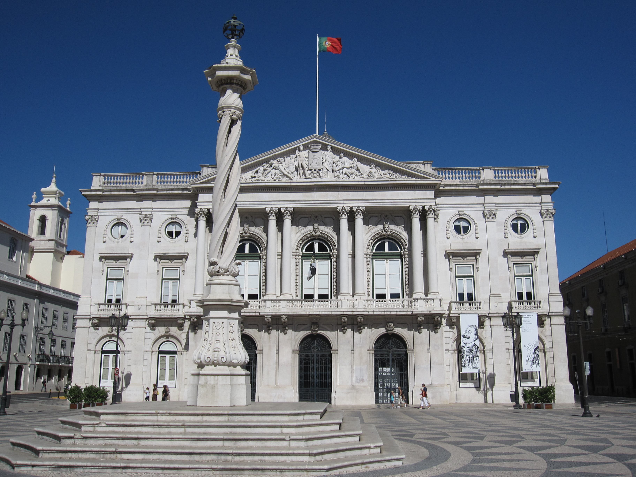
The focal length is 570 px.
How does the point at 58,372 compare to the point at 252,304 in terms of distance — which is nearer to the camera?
the point at 252,304

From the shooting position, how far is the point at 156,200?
39.7 m

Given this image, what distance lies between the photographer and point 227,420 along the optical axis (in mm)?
12773

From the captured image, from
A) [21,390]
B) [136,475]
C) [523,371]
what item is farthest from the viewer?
[21,390]

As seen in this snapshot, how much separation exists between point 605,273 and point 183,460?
1843 inches

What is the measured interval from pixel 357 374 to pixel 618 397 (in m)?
24.3

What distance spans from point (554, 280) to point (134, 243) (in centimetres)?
2815

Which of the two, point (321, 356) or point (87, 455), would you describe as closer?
point (87, 455)

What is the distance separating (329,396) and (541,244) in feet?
56.3

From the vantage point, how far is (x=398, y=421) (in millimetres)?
23078

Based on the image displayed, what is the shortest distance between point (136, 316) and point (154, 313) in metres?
1.25

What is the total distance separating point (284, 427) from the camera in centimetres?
1241

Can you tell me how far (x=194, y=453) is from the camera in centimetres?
1132

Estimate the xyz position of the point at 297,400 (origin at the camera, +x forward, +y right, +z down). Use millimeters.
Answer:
(35750, -1270, 10124)

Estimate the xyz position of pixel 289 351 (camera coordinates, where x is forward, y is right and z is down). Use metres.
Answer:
(35.72, -1.79, 7.06)

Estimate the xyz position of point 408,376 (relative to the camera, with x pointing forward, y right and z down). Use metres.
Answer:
(35.72, 5.67, 8.61)

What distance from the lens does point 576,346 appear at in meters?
55.7

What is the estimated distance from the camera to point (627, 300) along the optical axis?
45156 mm

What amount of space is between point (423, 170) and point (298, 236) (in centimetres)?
931

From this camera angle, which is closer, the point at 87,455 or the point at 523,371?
the point at 87,455

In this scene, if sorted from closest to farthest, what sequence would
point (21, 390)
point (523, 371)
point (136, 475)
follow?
point (136, 475) → point (523, 371) → point (21, 390)

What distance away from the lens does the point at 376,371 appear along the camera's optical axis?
3603 centimetres

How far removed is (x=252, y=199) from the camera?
37875 mm
